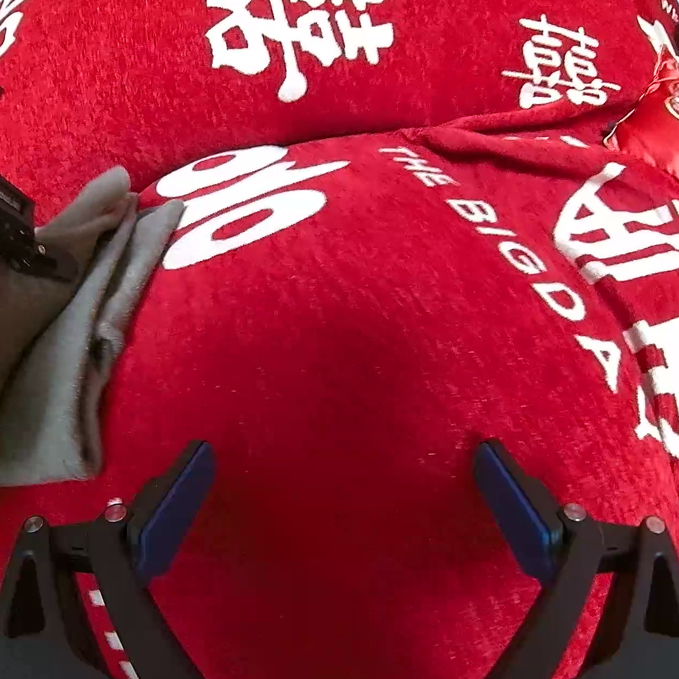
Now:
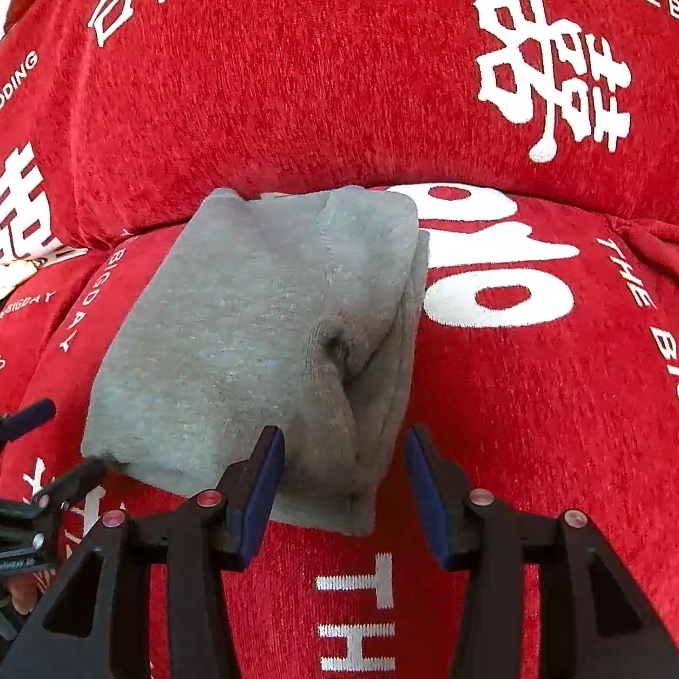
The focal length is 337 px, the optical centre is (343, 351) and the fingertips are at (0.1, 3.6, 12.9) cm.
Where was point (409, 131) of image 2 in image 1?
[161, 120]
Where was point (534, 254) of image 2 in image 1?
[290, 180]
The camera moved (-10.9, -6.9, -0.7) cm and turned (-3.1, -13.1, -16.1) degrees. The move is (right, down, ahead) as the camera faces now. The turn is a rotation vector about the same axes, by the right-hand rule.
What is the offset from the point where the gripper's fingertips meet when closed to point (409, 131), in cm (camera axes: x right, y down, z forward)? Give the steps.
Match in image 1: (161, 120)
Lens distortion: too large to triangulate
Depth ≈ 24.9 cm
Right of the camera ≈ 5.9 cm
Down from the camera ≈ -19.6 cm
Offset = (right, down, depth) − fingertips = (5.9, -19.6, 24.9) − (0.1, 3.6, 12.9) = (5.8, -23.2, 12.0) cm
Between the fingers? no
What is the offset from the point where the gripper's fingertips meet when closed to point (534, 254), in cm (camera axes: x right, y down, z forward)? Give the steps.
Match in image 1: (290, 180)
Lens distortion: too large to triangulate
Depth ≈ 24.3 cm
Right of the camera ≈ 16.2 cm
Down from the camera ≈ -8.2 cm
Offset = (right, down, depth) − fingertips = (16.2, -8.2, 24.3) − (0.1, 3.6, 12.9) = (16.1, -11.8, 11.4) cm
Between the fingers? no
